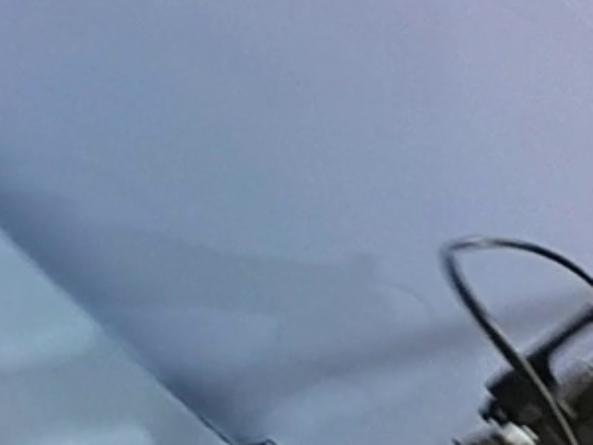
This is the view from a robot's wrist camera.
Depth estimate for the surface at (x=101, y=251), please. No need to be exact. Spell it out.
eight hundred twenty-five millimetres
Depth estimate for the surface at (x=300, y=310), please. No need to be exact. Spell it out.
eight hundred thirteen millimetres
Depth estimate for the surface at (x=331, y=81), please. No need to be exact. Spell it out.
seven hundred twenty millimetres
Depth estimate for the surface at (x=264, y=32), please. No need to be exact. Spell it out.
seven hundred thirteen millimetres
